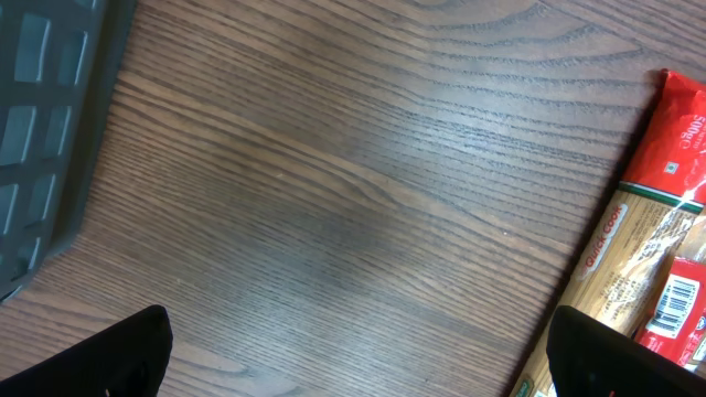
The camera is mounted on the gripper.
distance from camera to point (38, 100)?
about 15.2 cm

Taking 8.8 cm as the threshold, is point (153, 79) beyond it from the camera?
yes

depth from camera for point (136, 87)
about 21.7 cm

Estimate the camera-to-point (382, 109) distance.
about 21.4 cm

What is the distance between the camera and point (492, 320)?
about 23.8 cm

